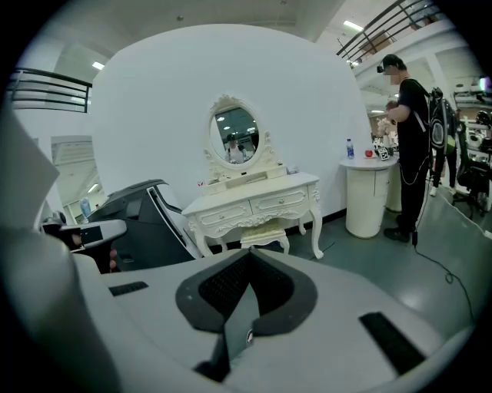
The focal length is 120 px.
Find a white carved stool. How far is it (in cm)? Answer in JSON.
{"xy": [262, 235], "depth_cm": 84.0}
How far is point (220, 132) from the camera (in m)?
0.99
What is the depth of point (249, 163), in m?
1.03
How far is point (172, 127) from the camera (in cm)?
90.0
